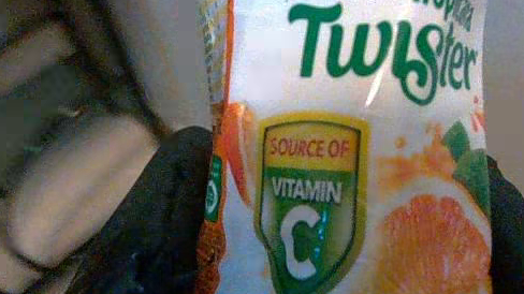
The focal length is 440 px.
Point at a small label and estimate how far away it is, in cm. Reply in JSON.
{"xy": [310, 189], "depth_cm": 6.0}
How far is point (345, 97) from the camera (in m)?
0.061
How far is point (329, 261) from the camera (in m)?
0.059
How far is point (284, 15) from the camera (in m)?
0.063
